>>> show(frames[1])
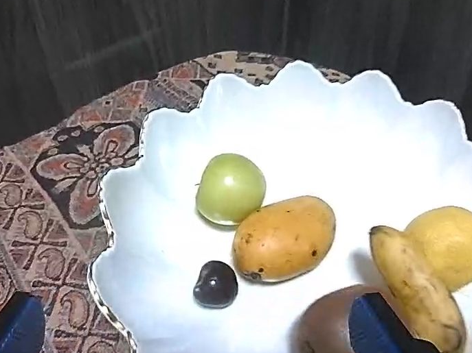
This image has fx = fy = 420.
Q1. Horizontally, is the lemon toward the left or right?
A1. right

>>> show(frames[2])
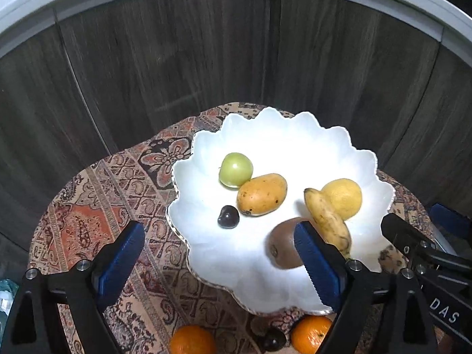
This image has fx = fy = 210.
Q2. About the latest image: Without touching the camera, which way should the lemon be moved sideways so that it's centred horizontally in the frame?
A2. left

